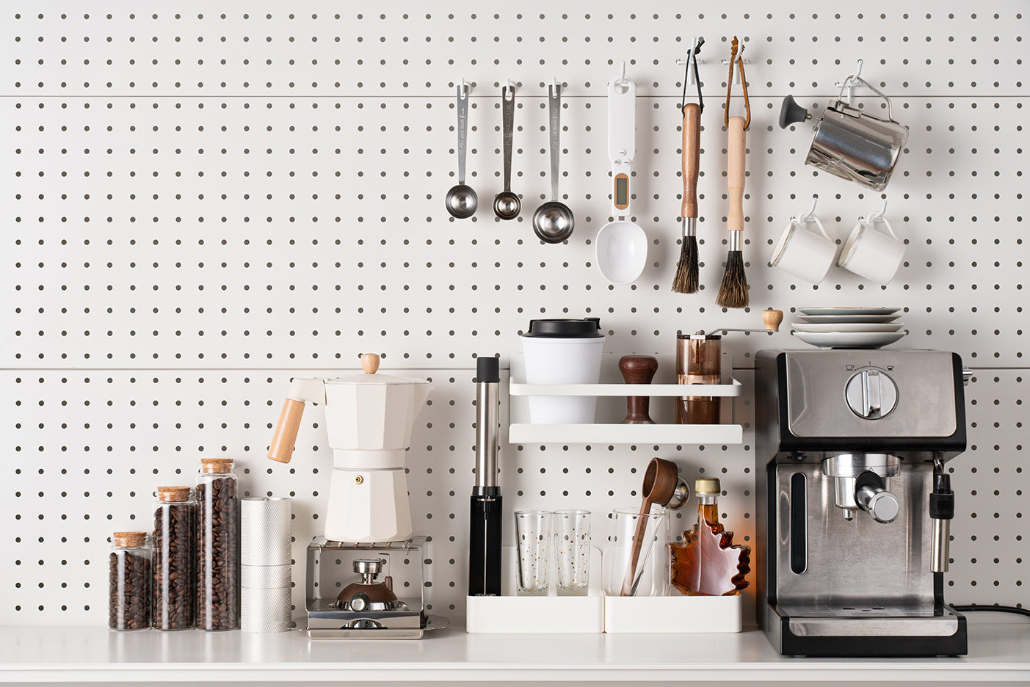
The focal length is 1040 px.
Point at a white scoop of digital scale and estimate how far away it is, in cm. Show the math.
Location: (620, 153)
Edges: (620, 285), (624, 62)
Apparent size = √((624 - 620)² + (285 - 62)²) = 223 px
Actual size ≈ 23.8 cm
Depth = focal length · actual size / apparent size = 1040 · 23.8 / 223 = 111.0 cm
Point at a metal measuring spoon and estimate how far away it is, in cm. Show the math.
Location: (553, 211)
Edges: (553, 242), (555, 81)
Apparent size = √((555 - 553)² + (242 - 81)²) = 161 px
Actual size ≈ 17.1 cm
Depth = focal length · actual size / apparent size = 1040 · 17.1 / 161 = 110.5 cm
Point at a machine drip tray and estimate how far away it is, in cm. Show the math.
Location: (868, 620)
Edges: (781, 616), (958, 622)
Apparent size = √((958 - 781)² + (622 - 616)²) = 177 px
Actual size ≈ 16.7 cm
Depth = focal length · actual size / apparent size = 1040 · 16.7 / 177 = 98.1 cm
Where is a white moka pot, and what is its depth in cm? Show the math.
Location: (360, 449)
Edges: (363, 357), (373, 540)
Apparent size = √((373 - 363)² + (540 - 357)²) = 183 px
Actual size ≈ 18.4 cm
Depth = focal length · actual size / apparent size = 1040 · 18.4 / 183 = 104.6 cm
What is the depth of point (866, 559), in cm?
102.0
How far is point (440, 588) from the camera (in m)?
1.11
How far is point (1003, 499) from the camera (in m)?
1.11
